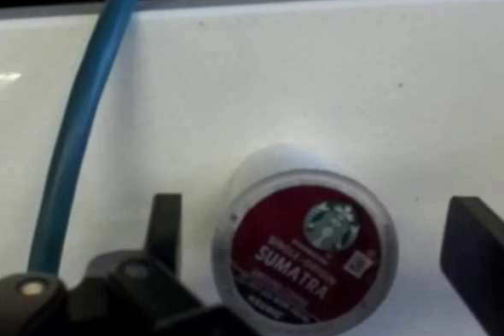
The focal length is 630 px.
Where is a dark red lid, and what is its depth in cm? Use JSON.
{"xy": [304, 253], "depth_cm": 16.4}
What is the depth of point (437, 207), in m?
0.202
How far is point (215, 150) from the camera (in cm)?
19.8
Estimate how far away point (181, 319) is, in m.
0.098
